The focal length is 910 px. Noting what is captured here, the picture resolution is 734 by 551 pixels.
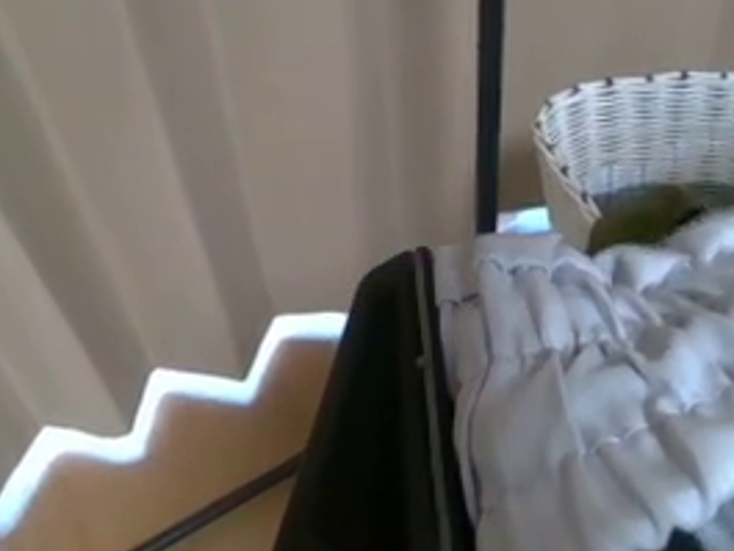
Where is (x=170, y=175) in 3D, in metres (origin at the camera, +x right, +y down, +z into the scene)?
(-0.205, -0.104, 0.956)

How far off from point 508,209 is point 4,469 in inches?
29.42

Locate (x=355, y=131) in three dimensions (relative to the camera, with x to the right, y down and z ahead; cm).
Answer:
(-1.4, -16.8, 107.2)

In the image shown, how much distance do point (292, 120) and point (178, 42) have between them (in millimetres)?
172

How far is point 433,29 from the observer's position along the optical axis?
1.03 meters

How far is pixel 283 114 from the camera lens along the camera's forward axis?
1020 mm

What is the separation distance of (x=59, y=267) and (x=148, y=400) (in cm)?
28.5

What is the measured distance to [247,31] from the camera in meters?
0.94

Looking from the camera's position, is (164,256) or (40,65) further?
(164,256)

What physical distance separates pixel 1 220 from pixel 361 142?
1.355 ft

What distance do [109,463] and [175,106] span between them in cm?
51.2

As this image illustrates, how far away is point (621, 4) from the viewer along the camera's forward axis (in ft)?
3.81

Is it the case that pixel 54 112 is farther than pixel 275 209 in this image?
No

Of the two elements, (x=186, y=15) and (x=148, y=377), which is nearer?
(x=186, y=15)

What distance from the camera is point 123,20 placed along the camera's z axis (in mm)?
829

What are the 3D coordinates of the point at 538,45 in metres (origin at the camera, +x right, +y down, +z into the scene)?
(0.210, -0.283, 1.132)

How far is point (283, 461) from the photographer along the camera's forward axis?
116.3 centimetres

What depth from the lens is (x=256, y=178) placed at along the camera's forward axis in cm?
107.0

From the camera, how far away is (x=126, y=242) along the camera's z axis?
1.02 metres

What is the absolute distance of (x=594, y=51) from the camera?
3.884 feet

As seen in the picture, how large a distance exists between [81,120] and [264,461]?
0.50 m
